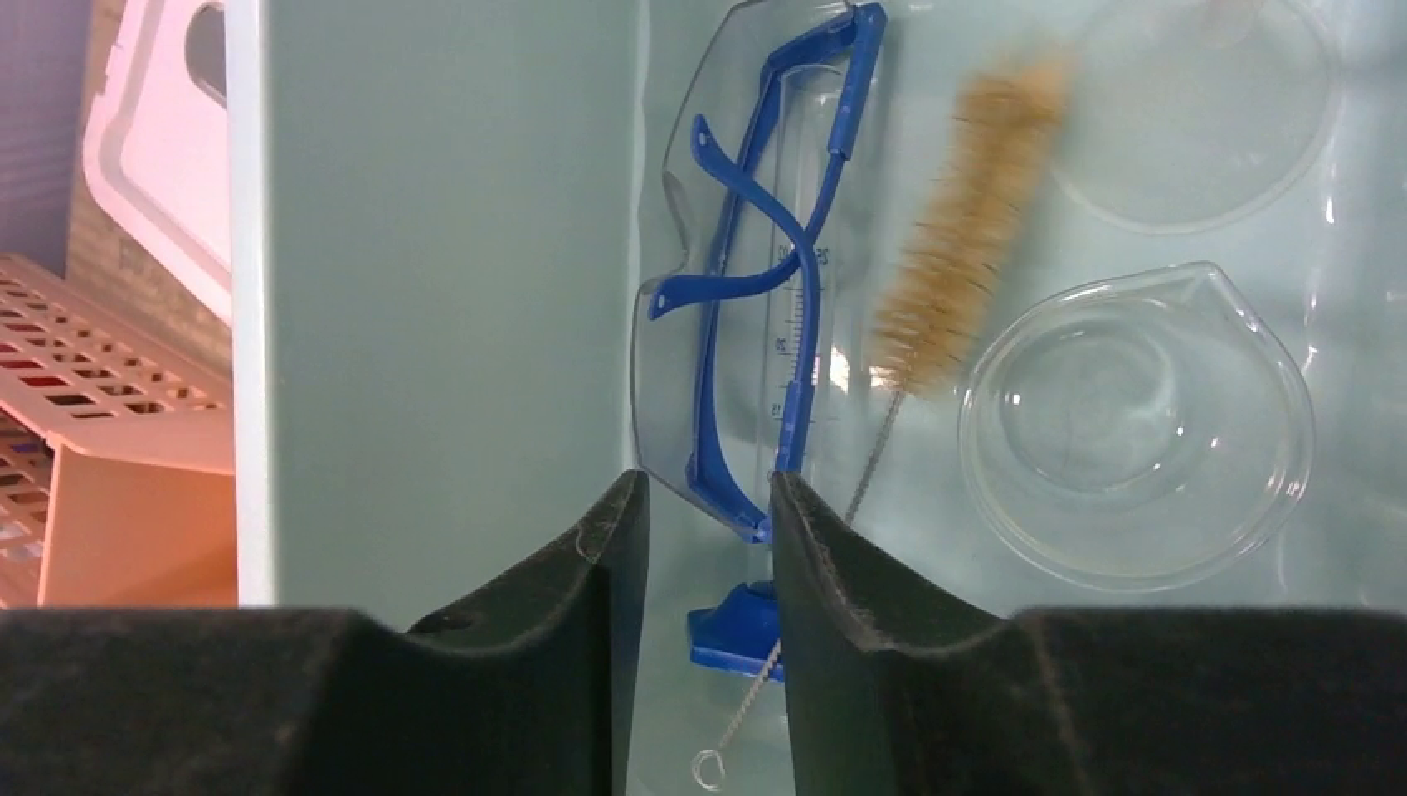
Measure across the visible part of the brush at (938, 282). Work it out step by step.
True span: about 2.7 cm
Edges: (899, 267), (989, 302)
Span in pixels = sqrt((989 - 899)^2 + (302 - 267)^2) = 97 px
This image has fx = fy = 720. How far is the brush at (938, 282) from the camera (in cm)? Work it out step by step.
Depth = focal length * true span / span in pixels = 720 * 2.7 / 97 = 20.0 cm
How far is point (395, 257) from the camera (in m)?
0.133
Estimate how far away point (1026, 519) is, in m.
0.203
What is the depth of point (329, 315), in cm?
12.3
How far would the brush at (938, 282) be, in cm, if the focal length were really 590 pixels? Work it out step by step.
Depth = focal length * true span / span in pixels = 590 * 2.7 / 97 = 16.4 cm
